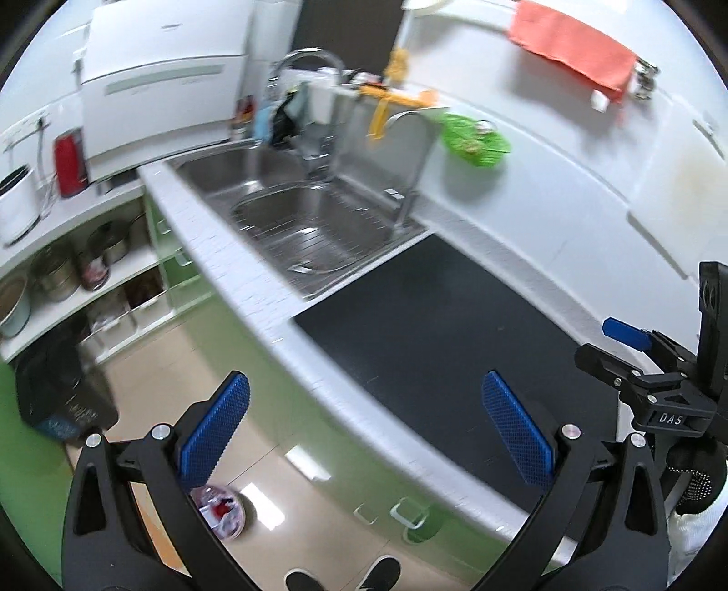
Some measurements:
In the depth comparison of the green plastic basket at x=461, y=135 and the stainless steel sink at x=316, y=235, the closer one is the green plastic basket.
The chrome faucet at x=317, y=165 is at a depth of 679 mm.
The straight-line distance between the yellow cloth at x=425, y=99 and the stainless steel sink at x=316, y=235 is 470 mm.
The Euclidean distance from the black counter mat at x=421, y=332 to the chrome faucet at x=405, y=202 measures 328 mm.
